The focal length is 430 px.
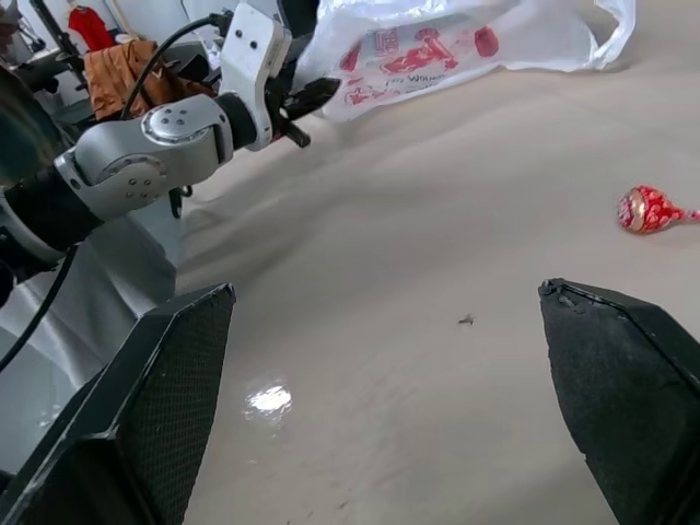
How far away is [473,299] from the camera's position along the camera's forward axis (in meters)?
0.23

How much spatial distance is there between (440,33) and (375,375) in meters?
0.38

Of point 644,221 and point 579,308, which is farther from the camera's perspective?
point 644,221

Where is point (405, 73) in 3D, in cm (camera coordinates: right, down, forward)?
(6.7, -20.6, 46.8)

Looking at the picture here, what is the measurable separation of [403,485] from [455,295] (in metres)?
0.10

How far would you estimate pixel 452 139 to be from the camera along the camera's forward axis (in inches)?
14.97

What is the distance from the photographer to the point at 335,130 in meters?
0.47

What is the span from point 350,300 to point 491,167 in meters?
0.16

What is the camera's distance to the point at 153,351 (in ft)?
0.22

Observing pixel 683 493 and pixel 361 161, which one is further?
pixel 361 161

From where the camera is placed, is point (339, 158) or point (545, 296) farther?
point (339, 158)

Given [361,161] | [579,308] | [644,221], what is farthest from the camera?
[361,161]

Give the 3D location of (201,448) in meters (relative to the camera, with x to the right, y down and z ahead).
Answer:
(-0.025, 0.033, 0.077)

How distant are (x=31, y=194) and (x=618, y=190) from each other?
38.9 cm

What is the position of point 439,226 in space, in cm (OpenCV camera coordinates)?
(6.4, -2.4, 29.2)

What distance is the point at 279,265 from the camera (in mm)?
316

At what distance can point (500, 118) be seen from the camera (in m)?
0.38

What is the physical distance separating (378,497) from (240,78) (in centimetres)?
31.1

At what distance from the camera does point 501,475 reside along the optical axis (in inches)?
6.34

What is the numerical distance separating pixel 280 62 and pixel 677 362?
348mm

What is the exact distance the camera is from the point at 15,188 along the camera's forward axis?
300 mm

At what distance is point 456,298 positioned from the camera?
24.0cm

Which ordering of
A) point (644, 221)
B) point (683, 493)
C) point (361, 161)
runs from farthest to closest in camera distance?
point (361, 161) > point (644, 221) > point (683, 493)
